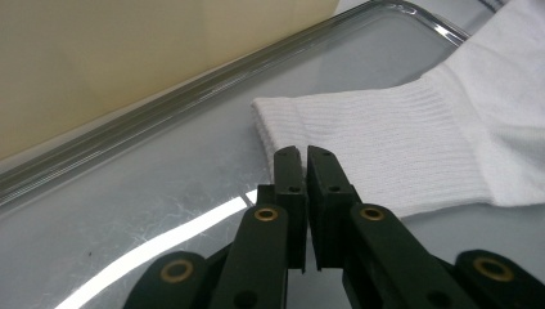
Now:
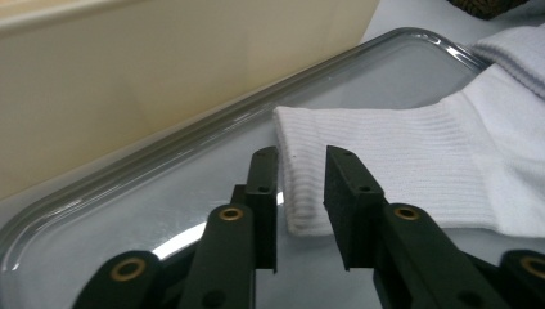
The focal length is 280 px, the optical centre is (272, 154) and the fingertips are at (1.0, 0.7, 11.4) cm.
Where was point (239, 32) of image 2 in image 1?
out of view
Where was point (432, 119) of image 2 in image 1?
[416, 95]
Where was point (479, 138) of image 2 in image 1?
[464, 110]
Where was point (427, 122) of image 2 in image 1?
[412, 99]
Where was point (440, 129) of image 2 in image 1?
[426, 104]
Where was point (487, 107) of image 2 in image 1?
[473, 75]
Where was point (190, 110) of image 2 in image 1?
[147, 86]
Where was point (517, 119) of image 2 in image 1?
[503, 85]
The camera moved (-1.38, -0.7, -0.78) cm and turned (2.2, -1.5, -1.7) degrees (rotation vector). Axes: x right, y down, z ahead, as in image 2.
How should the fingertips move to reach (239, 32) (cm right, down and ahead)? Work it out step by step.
Same point in image 1: out of view, so can't triangulate
Depth ≈ 12.7 cm
Right of the camera = (x - centre x) * depth / focal length = (239 - 272) * 12.7 / 280 = -1.5 cm
Down from the camera = (y - centre y) * depth / focal length = (32 - 154) * 12.7 / 280 = -5.5 cm
From the fingertips = (right, down, depth) - fingertips = (-1.5, -5.5, 12.7) - (1.0, 0.7, 11.4) = (-2.5, -6.2, 1.3) cm
Between the fingers? no
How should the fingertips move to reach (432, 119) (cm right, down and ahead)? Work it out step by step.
Same point in image 1: (416, 95)
Lens distortion: small
With the camera's turn undone = (416, 95) rotated by (-2.2, 1.5, 1.7) degrees = (426, 110)
Shift in y = 110 - 119 = -9 px, too small to triangulate
Depth ≈ 15.7 cm
Right of the camera = (x - centre x) * depth / focal length = (432 - 272) * 15.7 / 280 = 9.0 cm
Down from the camera = (y - centre y) * depth / focal length = (119 - 154) * 15.7 / 280 = -2.0 cm
From the fingertips = (right, down, depth) - fingertips = (9.0, -2.0, 15.7) - (1.0, 0.7, 11.4) = (8.0, -2.7, 4.3) cm
Between the fingers? no
